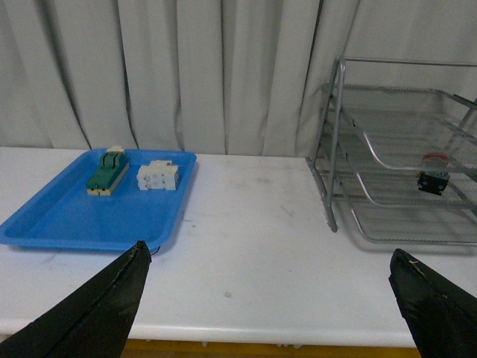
The white terminal block near (x=158, y=175) is at a depth of 59.4cm.
The green-and-cream block near (x=106, y=169) has a depth from the camera of 60.9cm.
For the white terminal block near (x=158, y=175), the width is 8.1cm.
The breadth of the green-and-cream block near (x=106, y=169) is about 5.4cm.
